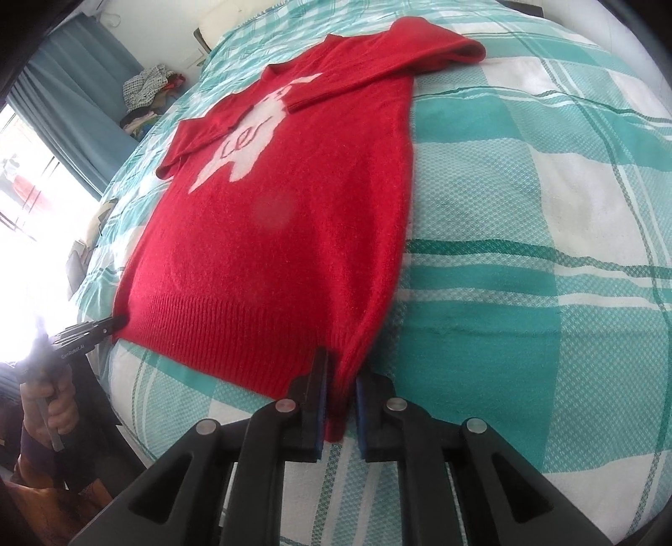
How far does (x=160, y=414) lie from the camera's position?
0.433 ft

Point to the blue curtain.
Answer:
(79,97)

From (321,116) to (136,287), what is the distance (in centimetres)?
25.1

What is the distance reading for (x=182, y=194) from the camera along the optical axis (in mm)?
245

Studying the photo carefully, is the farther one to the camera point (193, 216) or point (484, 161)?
point (193, 216)

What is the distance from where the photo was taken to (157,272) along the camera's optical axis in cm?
19.6

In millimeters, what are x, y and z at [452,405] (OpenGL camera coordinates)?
(40, -42, -79)

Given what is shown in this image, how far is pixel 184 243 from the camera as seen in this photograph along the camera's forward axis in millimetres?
187

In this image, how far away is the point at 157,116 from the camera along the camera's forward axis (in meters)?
1.38

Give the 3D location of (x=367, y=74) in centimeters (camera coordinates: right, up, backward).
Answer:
(2.8, 21.0, -18.8)

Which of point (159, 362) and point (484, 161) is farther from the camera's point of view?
point (159, 362)

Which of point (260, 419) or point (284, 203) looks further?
point (284, 203)

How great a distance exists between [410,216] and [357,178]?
41 mm

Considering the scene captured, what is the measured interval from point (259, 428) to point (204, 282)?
120 mm

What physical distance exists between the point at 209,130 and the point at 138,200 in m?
0.23

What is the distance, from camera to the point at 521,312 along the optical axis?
0.264 ft

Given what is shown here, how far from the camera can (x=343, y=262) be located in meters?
0.12

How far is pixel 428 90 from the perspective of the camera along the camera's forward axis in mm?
160
